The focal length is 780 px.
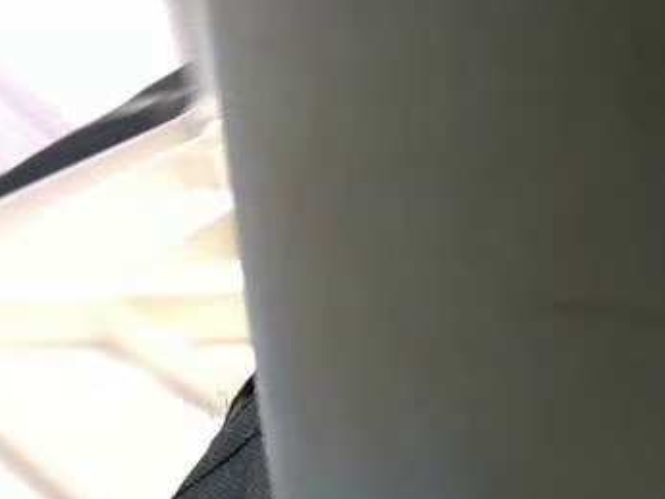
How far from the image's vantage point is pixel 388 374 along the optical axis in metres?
0.055

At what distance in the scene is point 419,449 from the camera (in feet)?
0.183

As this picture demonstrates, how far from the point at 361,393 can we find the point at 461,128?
2.1cm

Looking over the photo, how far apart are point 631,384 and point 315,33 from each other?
30mm

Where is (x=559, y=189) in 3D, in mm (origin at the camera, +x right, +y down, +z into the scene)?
(13, -3, 45)

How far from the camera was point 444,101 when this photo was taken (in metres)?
0.045

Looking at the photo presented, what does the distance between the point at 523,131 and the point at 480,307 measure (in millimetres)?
12

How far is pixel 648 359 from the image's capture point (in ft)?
0.155

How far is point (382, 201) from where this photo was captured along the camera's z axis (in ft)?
0.163

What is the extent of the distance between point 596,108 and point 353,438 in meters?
0.030

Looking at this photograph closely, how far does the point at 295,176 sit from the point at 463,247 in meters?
0.013

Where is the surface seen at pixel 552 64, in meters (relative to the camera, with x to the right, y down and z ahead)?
(0.012, -0.010, 0.042)

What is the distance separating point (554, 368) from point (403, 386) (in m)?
0.011

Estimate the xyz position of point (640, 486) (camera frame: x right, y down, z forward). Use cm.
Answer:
(2.1, 1.6, 5.1)

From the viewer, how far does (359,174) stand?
0.164ft

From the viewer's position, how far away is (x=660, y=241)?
4.4cm

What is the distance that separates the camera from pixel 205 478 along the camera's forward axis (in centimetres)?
7.7

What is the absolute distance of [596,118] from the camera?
0.139ft
